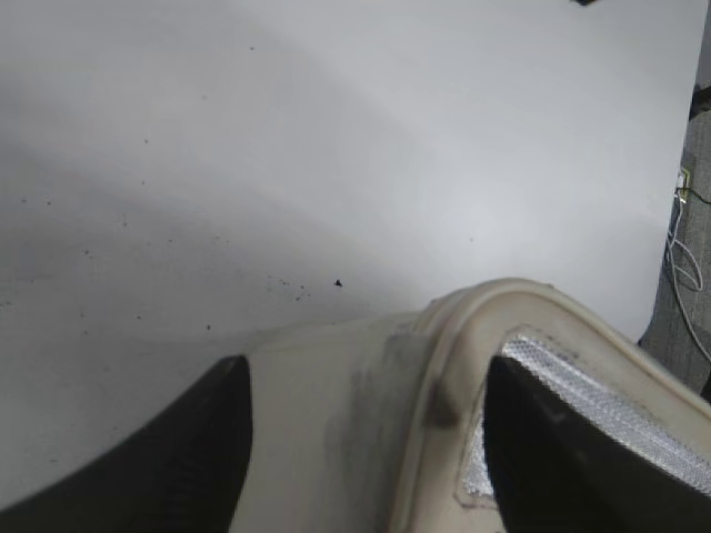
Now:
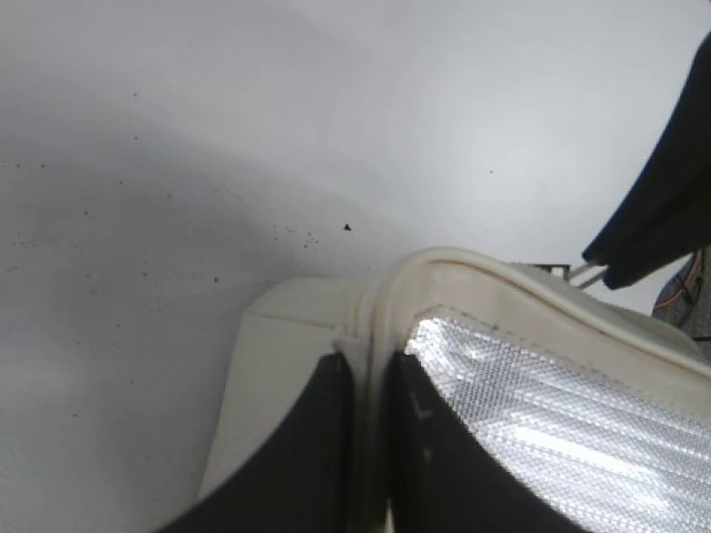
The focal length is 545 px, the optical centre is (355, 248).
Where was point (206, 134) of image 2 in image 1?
[210, 184]
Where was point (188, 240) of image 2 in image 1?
[184, 285]
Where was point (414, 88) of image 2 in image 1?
[405, 157]
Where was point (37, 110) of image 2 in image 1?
[47, 148]
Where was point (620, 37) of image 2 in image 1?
[585, 128]
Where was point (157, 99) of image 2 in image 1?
[166, 147]
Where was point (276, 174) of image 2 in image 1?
[274, 227]
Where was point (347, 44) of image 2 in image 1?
[346, 113]
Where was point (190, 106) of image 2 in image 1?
[197, 156]
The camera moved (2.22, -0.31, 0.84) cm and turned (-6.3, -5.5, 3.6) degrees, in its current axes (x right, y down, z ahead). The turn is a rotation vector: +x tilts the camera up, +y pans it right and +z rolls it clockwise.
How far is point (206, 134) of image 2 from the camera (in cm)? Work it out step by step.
Same point in image 1: (210, 184)
Lens distortion: small
Corrected for the turn = (210, 184) rotated by (6.3, 5.5, -3.6) degrees = (257, 132)
Parallax in x = 257 - 206 = 51 px
Pixels from centre = 257 - 355 = -98 px
Depth = (focal length * move right - pixels from centre * move ahead) / parallax = (545 * 2.22 - (-98) * 0.84) / 51 = (1209.9 - (-82.32)) / 51 = 1292.22 / 51 = 25.3 cm
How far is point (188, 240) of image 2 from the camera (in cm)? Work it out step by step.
Same point in image 1: (184, 285)
Lens distortion: small
Corrected for the turn = (184, 285) rotated by (6.3, 5.5, -3.6) degrees = (241, 234)
Parallax in x = 241 - 188 = 53 px
Pixels from centre = 241 - 355 = -114 px
Depth = (focal length * move right - pixels from centre * move ahead) / parallax = (545 * 2.22 - (-114) * 0.84) / 53 = (1209.9 - (-95.76)) / 53 = 1305.66 / 53 = 24.6 cm
